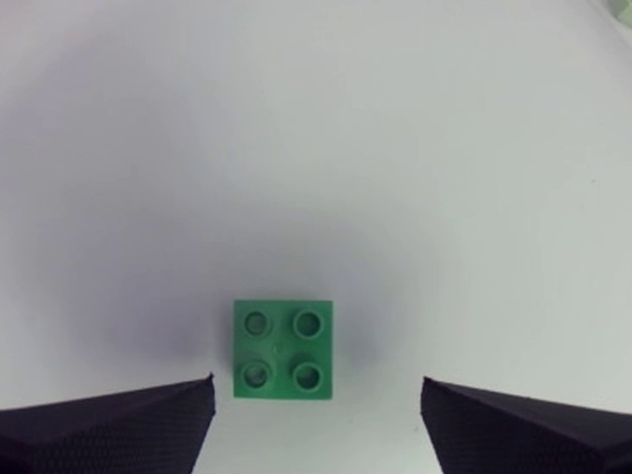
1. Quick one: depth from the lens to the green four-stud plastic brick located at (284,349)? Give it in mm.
121 millimeters
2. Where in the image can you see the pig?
Not in view
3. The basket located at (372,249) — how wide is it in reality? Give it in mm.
No basket in view
